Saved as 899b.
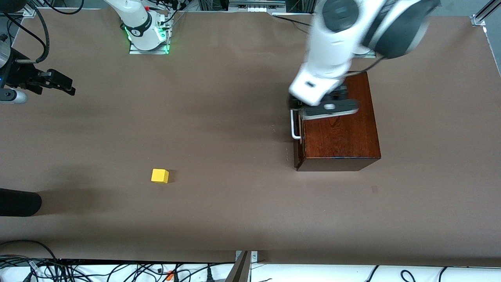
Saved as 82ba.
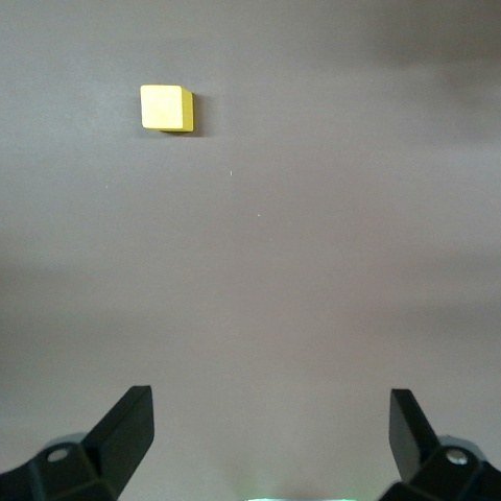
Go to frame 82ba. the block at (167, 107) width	0.06 meters.
